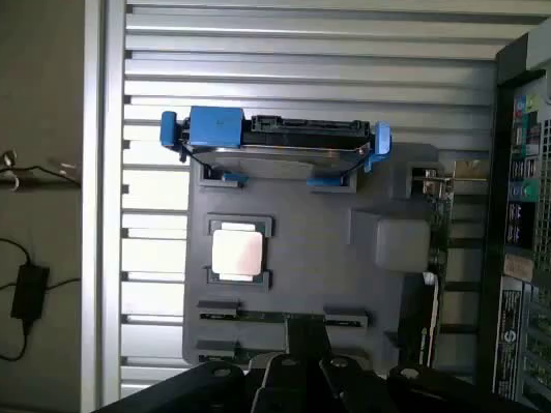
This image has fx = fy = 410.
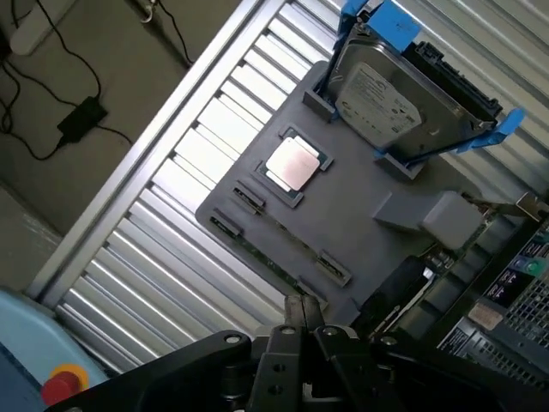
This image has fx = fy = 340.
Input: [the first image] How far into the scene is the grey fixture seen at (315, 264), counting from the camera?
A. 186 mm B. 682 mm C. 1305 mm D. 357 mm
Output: D
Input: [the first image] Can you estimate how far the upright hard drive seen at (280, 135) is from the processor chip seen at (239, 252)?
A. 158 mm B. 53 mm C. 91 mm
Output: A
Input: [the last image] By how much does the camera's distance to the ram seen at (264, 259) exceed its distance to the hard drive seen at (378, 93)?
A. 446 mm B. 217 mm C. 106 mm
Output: C
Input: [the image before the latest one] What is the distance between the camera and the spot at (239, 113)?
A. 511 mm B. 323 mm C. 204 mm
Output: C
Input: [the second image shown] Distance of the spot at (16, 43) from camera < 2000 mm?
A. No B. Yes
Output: B
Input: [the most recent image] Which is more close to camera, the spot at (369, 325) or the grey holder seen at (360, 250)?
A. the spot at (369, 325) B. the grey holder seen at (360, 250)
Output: A
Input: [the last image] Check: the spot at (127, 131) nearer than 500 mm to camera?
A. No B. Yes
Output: A
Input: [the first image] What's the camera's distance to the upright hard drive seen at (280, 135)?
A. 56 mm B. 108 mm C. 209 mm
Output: C
